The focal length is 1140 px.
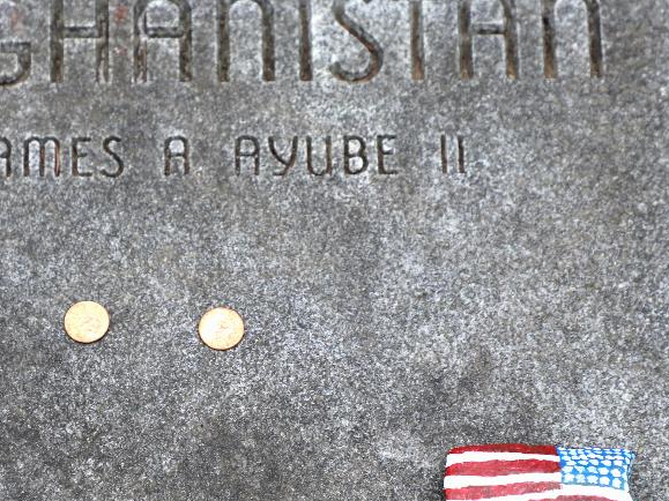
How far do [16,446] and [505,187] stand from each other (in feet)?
3.97

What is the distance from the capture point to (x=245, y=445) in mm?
2402

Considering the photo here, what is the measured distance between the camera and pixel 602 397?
2.49m

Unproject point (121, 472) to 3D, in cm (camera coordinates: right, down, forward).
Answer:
(-45, 47, 237)

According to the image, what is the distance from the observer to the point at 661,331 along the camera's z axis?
253 centimetres

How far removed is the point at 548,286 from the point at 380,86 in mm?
590

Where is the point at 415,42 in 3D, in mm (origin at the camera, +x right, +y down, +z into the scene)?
(186, -483, 2662)

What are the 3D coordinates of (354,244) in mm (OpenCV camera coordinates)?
(43, -14, 2532)

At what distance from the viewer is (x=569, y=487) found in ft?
7.79

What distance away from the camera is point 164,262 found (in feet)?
8.18

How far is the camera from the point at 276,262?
251 centimetres

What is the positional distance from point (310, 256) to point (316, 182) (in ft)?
0.56

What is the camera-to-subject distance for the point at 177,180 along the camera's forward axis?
254 centimetres

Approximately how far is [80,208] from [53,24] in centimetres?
45

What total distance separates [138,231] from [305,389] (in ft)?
1.68

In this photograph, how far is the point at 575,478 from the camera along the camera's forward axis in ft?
7.82

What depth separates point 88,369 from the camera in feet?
7.94

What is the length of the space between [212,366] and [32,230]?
0.50 m
